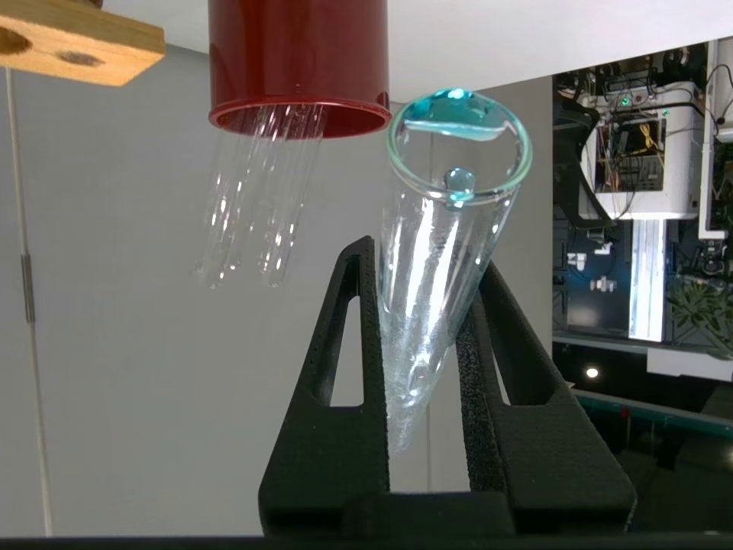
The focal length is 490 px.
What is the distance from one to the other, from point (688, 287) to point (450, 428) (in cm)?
259.5

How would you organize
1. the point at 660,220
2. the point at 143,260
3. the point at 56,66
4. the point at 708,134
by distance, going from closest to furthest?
the point at 56,66
the point at 143,260
the point at 708,134
the point at 660,220

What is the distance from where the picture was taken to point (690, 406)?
280.4 centimetres

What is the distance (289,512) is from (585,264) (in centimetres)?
311.6

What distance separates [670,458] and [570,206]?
1.46 meters

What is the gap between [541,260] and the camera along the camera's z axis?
0.85 metres

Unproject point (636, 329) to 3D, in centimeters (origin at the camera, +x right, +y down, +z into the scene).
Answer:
(157.1, 31.7, 283.6)

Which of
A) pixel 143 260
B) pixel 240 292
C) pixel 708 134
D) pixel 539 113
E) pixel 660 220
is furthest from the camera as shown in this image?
pixel 660 220

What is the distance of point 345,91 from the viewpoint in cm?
19.3

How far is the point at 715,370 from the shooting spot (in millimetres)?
2684

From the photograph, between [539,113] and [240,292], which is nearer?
[240,292]

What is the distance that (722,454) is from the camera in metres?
2.57

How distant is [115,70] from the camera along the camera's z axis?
15.1cm

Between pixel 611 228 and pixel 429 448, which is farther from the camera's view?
pixel 611 228

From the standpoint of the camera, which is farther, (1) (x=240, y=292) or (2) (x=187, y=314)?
(1) (x=240, y=292)

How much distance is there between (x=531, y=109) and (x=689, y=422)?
2572 mm

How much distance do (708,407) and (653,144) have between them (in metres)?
1.53

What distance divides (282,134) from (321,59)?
0.237 ft

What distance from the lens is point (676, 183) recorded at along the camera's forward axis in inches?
95.69

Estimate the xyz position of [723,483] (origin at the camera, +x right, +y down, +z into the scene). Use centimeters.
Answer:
(175.4, 102.6, 238.3)

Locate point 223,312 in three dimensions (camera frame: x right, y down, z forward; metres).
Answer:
(-0.123, 0.033, 0.427)

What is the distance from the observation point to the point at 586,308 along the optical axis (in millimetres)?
2954

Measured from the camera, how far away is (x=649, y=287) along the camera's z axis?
2736mm
